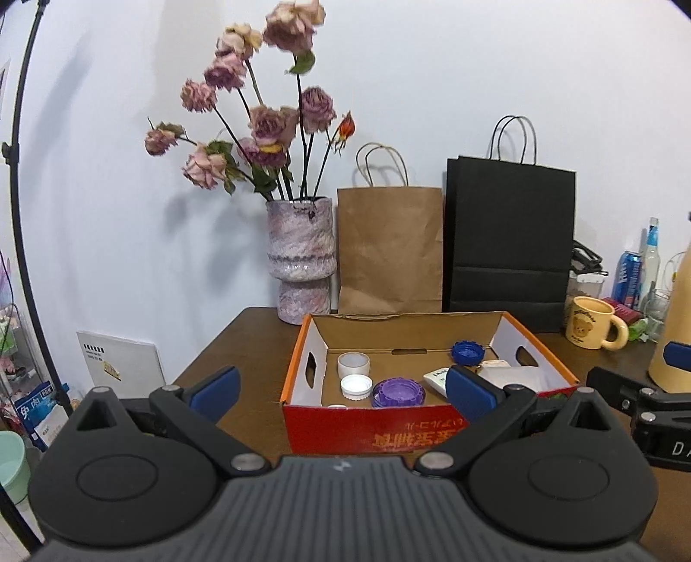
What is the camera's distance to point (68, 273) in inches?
31.48

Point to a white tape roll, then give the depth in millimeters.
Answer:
[353, 364], 453 millimeters

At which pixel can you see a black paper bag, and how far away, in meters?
[511,242], 0.521 meters

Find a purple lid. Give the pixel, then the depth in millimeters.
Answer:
[398, 391], 371 millimeters

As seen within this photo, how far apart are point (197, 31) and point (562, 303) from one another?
102.5cm

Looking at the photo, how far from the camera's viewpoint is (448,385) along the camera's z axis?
133 millimetres

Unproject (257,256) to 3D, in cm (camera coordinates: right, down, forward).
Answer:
(-19.4, -7.3, 70.2)

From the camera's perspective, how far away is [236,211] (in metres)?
0.676

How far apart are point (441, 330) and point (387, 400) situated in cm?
18.4

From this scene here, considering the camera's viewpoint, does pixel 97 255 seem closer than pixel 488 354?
No

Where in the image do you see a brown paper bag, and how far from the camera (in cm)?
(389, 251), 59.6 cm

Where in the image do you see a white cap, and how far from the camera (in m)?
[356,386], 0.400 m

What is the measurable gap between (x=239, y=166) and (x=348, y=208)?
0.228m

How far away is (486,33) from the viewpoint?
1.579 feet

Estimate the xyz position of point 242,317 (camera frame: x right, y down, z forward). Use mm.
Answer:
(-212, 61, 651)

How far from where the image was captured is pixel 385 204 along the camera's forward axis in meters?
0.583

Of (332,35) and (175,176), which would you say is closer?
(332,35)

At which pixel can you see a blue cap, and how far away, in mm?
[467,352], 456 mm

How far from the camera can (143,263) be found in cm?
74.7

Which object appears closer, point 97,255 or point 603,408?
point 603,408

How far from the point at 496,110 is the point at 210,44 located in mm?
662

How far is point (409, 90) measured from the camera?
21.75 inches

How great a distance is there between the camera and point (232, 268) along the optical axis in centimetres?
71.9
